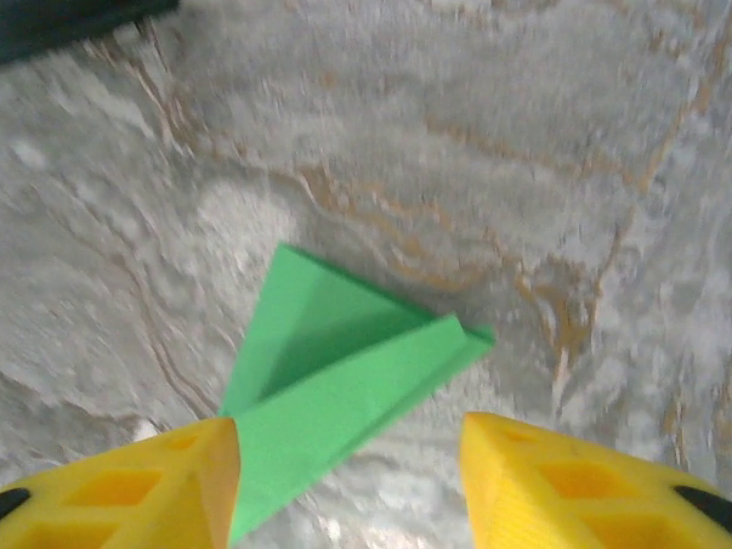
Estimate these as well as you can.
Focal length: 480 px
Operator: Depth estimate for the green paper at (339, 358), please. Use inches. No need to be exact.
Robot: It's roughly 7 inches from the lens.
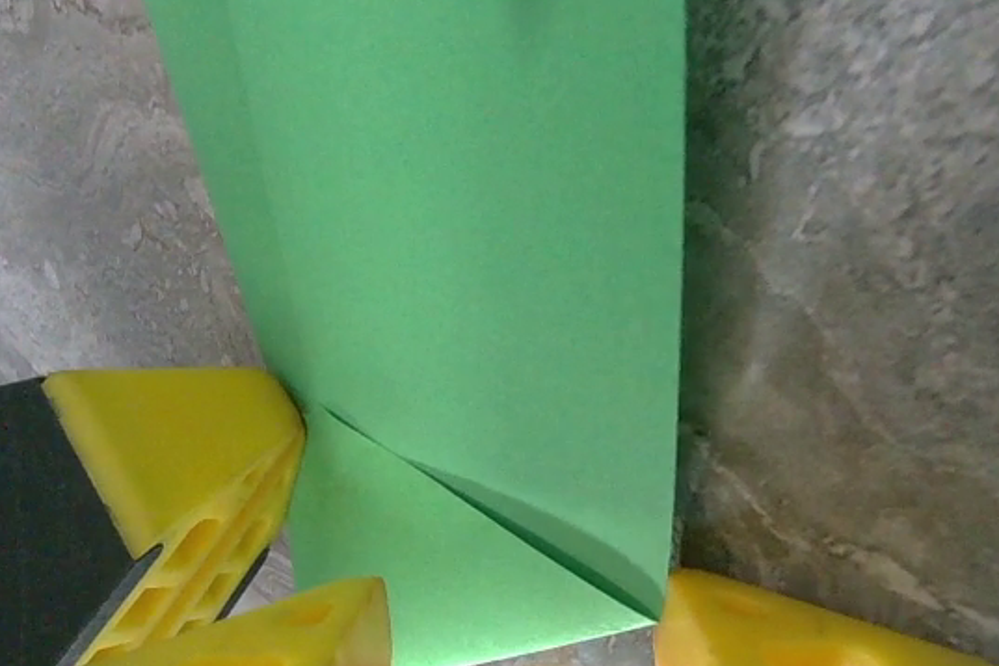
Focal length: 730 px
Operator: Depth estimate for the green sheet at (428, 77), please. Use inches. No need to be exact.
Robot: It's roughly 3 inches from the lens.
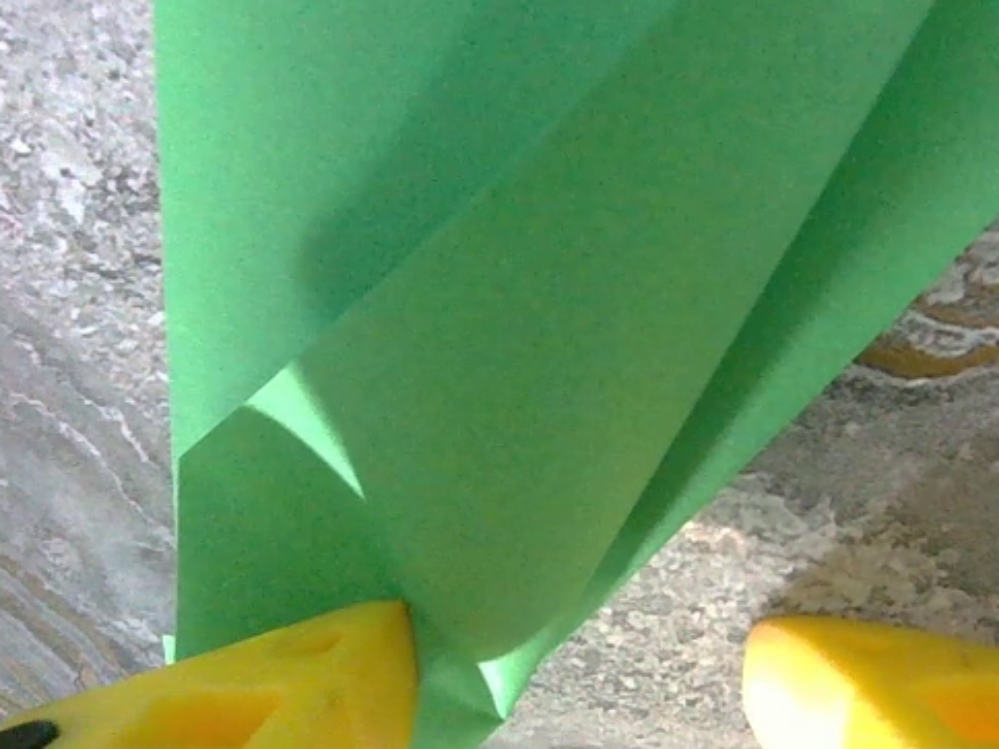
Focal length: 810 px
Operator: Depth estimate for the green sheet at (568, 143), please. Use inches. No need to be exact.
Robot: It's roughly 3 inches from the lens.
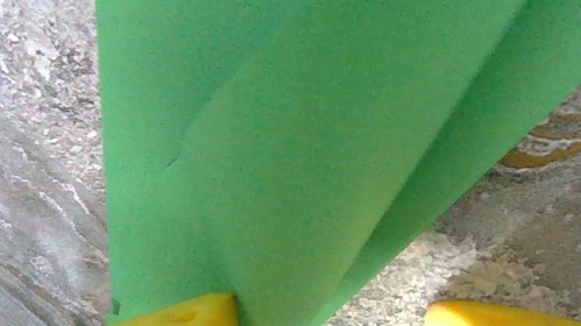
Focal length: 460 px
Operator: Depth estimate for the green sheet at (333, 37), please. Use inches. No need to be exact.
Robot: It's roughly 3 inches from the lens.
